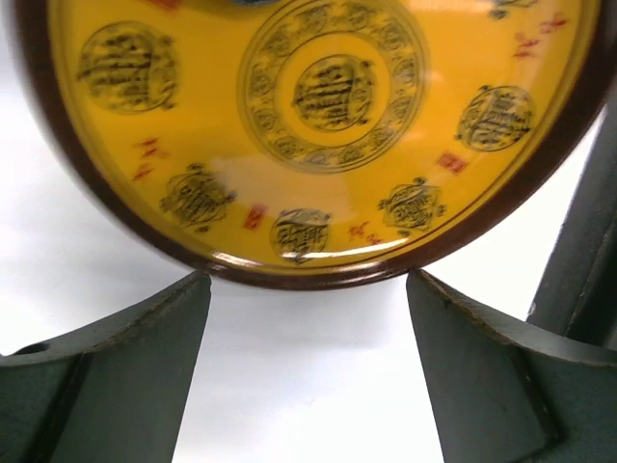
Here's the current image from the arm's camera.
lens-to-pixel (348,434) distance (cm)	19.9
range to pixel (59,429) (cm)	6.5
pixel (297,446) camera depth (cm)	20.2
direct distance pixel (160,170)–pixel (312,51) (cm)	6.1
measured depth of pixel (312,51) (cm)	11.8
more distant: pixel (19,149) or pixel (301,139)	pixel (19,149)
